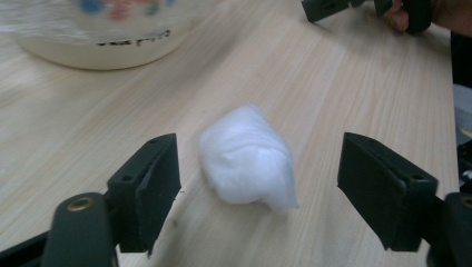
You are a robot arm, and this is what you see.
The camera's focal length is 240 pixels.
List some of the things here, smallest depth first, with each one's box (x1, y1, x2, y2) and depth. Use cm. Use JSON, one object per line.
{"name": "clear plastic bag", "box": [0, 0, 213, 43], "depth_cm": 10.5}
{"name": "white plastic bag bundle", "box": [199, 105, 298, 214], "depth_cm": 11.4}

